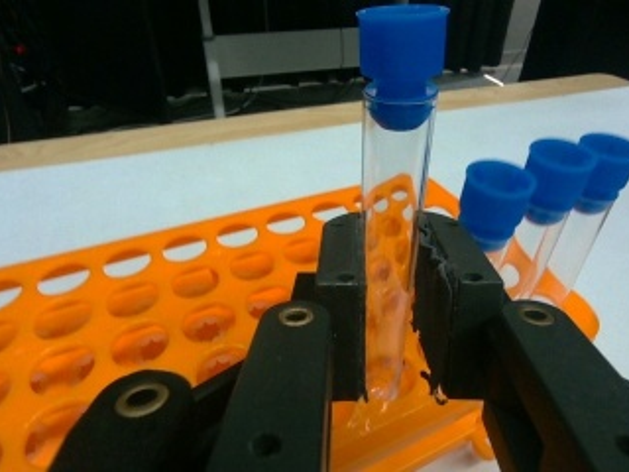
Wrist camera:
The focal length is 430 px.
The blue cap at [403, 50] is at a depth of 6.2 cm.
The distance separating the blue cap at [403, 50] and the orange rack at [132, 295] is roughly 14.1 cm.
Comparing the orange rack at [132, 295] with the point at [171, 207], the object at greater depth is the point at [171, 207].
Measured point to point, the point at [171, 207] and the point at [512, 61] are 275.5 cm apart.
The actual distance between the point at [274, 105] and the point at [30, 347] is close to 199.8 cm.
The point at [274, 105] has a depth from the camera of 203.3 cm.
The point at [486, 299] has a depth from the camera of 7.2 cm.
